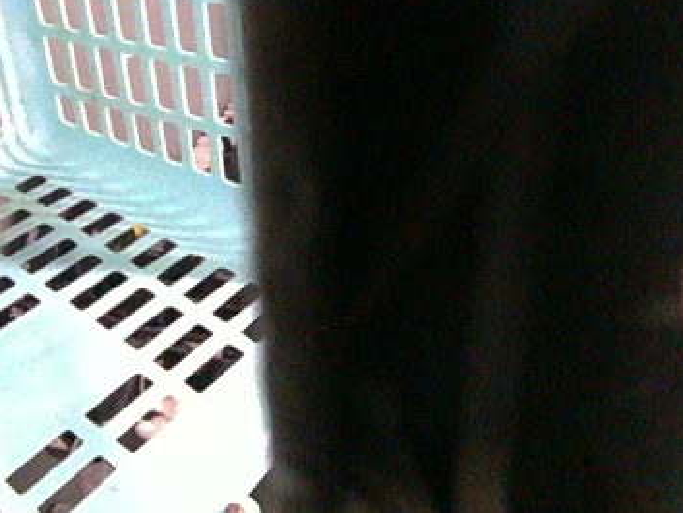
The image puts the spot at pixel (167, 246) at a depth of 0.308 m.
The image puts the spot at pixel (43, 502) at a depth of 0.214 m.
The image puts the spot at pixel (10, 314) at a depth of 0.254 m.
The image puts the spot at pixel (80, 405) at a depth of 0.245 m.
The image puts the spot at pixel (62, 109) at a depth of 0.330 m.
The image puts the spot at pixel (515, 72) at a depth of 0.077 m.
The distance between the lens and the spot at pixel (93, 14) is 0.296 m.
The distance of the spot at pixel (62, 109) from the spot at pixel (167, 246) is about 0.082 m.
